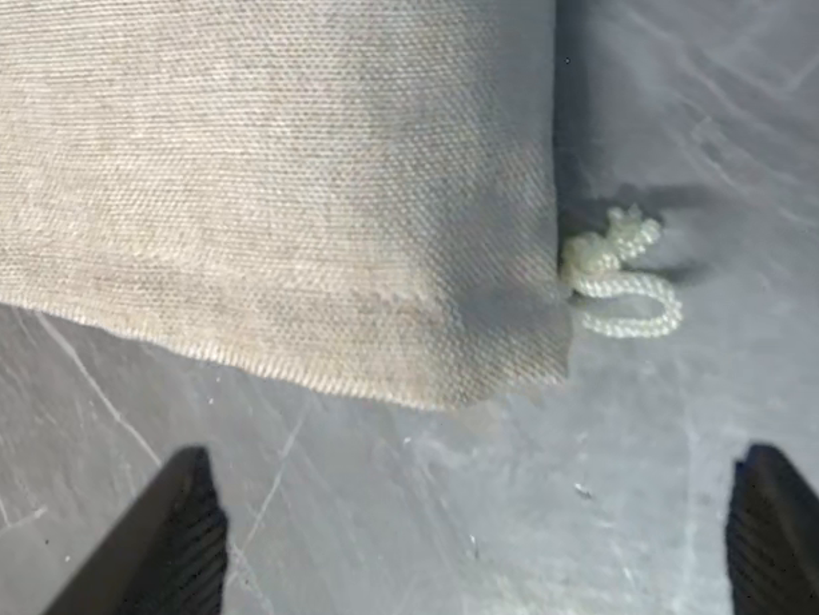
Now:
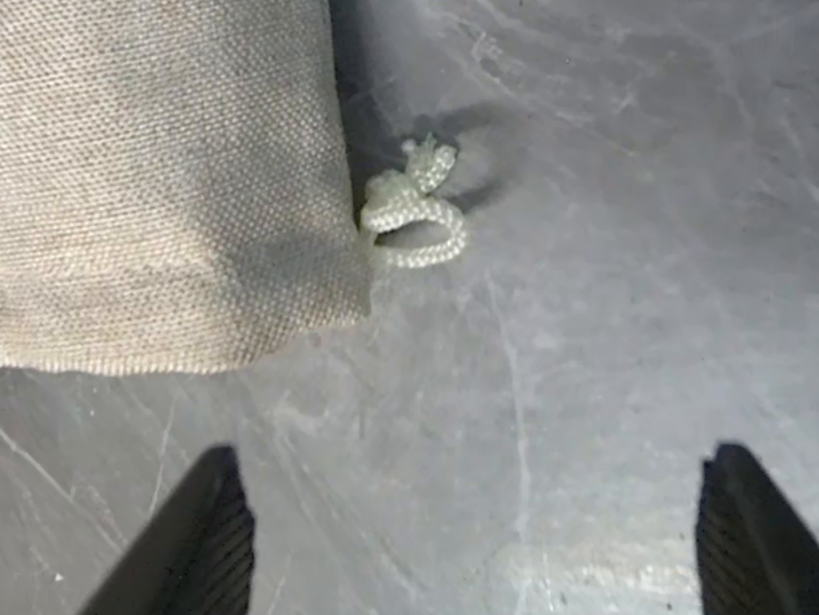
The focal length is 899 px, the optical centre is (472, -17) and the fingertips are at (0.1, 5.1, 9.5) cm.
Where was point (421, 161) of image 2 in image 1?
[626, 231]
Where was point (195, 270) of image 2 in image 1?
[424, 307]
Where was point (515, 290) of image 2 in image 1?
[705, 374]
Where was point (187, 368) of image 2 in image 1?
[405, 401]
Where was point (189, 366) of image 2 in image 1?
[407, 400]
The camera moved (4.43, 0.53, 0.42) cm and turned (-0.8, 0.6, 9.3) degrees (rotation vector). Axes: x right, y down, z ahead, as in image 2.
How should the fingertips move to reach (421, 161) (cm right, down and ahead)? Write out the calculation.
Match in image 1: (626, 231)
Lens distortion: small
Without the rotation = (626, 231) rotated by (0.8, -0.6, -9.3) degrees = (653, 190)
Parallax in x = 653 − 421 = 232 px
Pixels from centre = 653 − 472 = 181 px
Depth = (focal length × move right − pixels from centre × move ahead) / parallax = (899 × 4.43 − 181 × 0.42) / 232 = (3982.57 − 76.02) / 232 = 3906.55 / 232 = 16.8 cm
Right of the camera ≈ -1.0 cm
Down from the camera ≈ 3.1 cm
Offset = (right, down, depth) − fingertips = (-1.0, 3.1, 16.8) − (0.1, 5.1, 9.5) = (-1.1, -2.0, 7.3) cm
Would the fingertips close on that exact spot? no
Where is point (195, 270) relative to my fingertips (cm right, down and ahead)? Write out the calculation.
Match in image 1: (424, 307)
Lens distortion: small
Without the rotation = (424, 307) rotated by (0.8, -0.6, -9.3) degrees = (467, 297)
Parallax in x = 467 − 195 = 272 px
Pixels from centre = 467 − 472 = -5 px
Depth = (focal length × move right − pixels from centre × move ahead) / parallax = (899 × 4.43 − (-5) × 0.42) / 272 = (3982.57 − (-2.1)) / 272 = 3984.67 / 272 = 14.6 cm
Right of the camera ≈ -4.5 cm
Down from the camera ≈ 4.4 cm
Offset = (right, down, depth) − fingertips = (-4.5, 4.4, 14.6) − (0.1, 5.1, 9.5) = (-4.6, -0.7, 5.1) cm
Would the fingertips close on that exact spot? no
